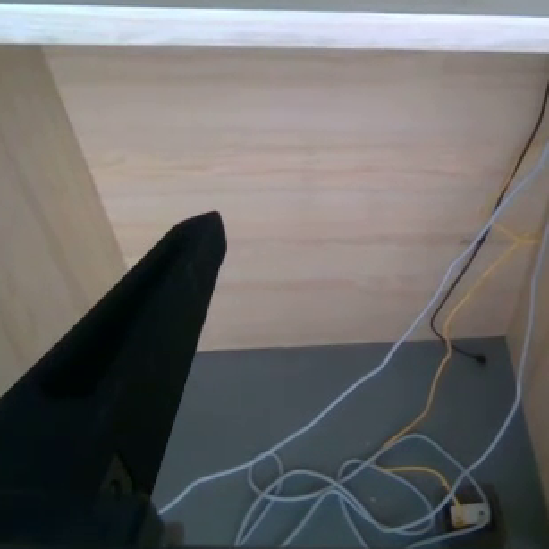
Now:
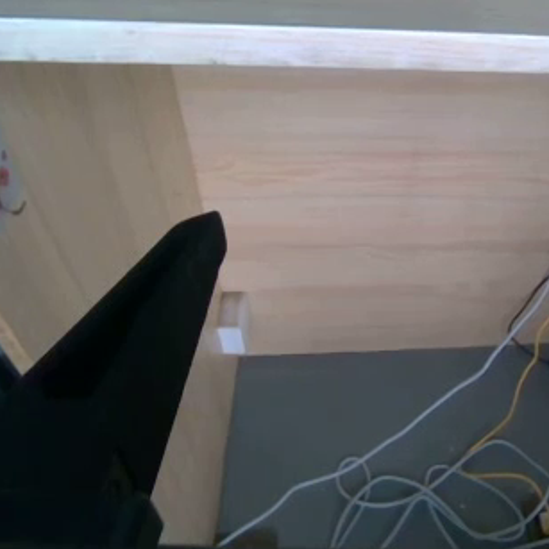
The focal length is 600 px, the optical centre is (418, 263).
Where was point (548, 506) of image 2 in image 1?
[455, 499]
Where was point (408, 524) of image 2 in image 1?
[316, 518]
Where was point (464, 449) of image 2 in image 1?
[379, 443]
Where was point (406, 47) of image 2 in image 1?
[22, 14]
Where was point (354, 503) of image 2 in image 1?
[263, 497]
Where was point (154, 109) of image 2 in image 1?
[17, 102]
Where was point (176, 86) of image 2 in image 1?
[54, 80]
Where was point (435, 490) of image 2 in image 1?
[346, 484]
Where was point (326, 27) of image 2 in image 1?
out of view
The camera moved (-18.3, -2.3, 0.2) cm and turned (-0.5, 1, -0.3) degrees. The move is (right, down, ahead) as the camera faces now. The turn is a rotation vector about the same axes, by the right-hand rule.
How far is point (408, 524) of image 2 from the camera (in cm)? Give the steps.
In image 1: (316, 518)
Lens distortion: small
Corrected for the turn = (316, 518) rotated by (0.5, -1, 0.3) degrees = (304, 512)
Shift in x = 304 - 408 = -104 px
Pixels from centre = 304 - 418 = -114 px
Depth = (focal length * move right - pixels from centre * move ahead) / shift = (600 * (-18.3) - (-114) * 0.2) / (-104) = (-10980 - (-22.8)) / (-104) = -10957.2 / (-104) = 105.4 cm
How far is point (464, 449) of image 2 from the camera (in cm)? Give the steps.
In image 1: (379, 443)
Lens distortion: small
Corrected for the turn = (379, 443) rotated by (0.5, -1, 0.3) degrees = (368, 437)
Shift in x = 368 - 464 = -96 px
Pixels from centre = 368 - 418 = -50 px
Depth = (focal length * move right - pixels from centre * move ahead) / shift = (600 * (-18.3) - (-50) * 0.2) / (-96) = (-10980 - (-10)) / (-96) = -10970 / (-96) = 114.3 cm
